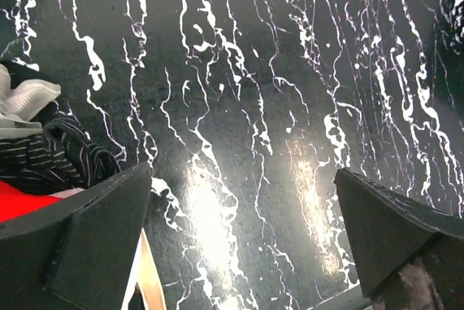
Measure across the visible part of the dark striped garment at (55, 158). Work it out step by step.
Real size ≈ 7.1 cm
Opposite edges: (0, 179), (95, 143)
Size in the image = sqrt((95 - 0)^2 + (179 - 143)^2) = 102 px
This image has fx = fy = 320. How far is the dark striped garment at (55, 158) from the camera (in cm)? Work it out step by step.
Depth = focal length * real size / size in the image = 320 * 7.1 / 102 = 22.3 cm
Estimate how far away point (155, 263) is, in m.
0.29
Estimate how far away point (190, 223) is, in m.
0.31
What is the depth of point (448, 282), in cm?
6.5
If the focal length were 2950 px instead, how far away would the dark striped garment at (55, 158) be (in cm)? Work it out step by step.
Depth = focal length * real size / size in the image = 2950 * 7.1 / 102 = 205.3 cm
